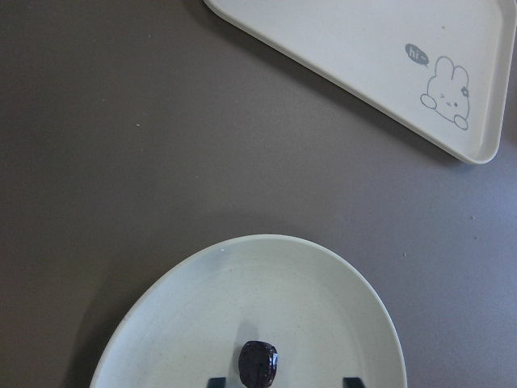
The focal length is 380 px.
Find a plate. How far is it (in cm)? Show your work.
Position in the image: (241, 275)
Edge pixels: (129, 311), (386, 311)
Span in the image = 386 - 129 = 257 px
Actual span ≈ 16.7 cm
Depth = focal length × actual span / span in the image = 380 × 16.7 / 257 = 24.7 cm
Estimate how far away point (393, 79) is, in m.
0.33
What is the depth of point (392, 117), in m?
0.32
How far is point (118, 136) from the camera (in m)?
0.23
